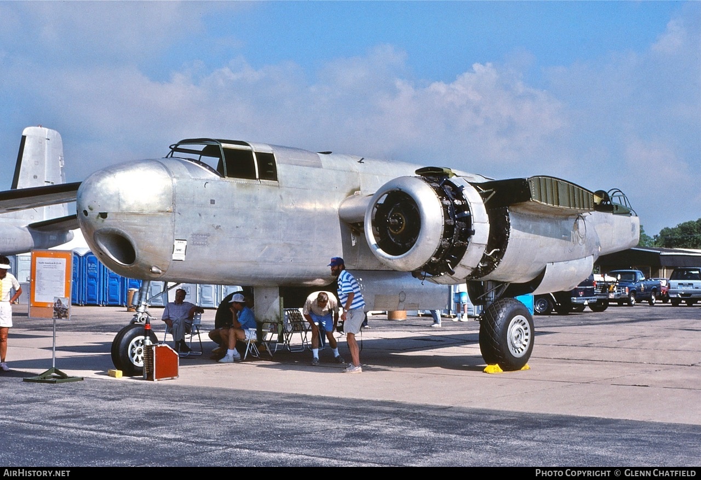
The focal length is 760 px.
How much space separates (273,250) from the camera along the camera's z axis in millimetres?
11758

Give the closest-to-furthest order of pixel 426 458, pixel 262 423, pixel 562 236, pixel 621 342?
pixel 426 458
pixel 262 423
pixel 562 236
pixel 621 342

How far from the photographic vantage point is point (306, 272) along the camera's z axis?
12.3 metres

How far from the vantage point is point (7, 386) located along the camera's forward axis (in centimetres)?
1027

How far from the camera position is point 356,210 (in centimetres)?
1222

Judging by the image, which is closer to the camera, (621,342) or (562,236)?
(562,236)

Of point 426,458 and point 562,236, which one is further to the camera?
point 562,236

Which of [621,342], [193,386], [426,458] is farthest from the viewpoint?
[621,342]

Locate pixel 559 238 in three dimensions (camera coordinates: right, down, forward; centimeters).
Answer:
(348, -2, 1261)

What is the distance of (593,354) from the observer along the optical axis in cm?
1495

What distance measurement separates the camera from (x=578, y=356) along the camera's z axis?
47.7 ft

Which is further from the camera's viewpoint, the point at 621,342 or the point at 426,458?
the point at 621,342

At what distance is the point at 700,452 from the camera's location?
5.96 m

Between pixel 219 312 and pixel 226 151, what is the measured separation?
17.8 ft

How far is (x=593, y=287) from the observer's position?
33.4 m

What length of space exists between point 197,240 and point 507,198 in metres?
4.78

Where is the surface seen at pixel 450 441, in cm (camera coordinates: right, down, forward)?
(85, 172, 646)

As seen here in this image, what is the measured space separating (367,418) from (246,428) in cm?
129

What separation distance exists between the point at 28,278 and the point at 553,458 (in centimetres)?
3569

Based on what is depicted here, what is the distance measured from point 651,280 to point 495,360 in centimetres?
3425

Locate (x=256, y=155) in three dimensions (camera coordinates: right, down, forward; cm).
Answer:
(-147, -132, 1182)

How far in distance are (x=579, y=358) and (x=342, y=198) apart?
18.0 ft

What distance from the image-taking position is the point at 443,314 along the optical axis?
2938 centimetres
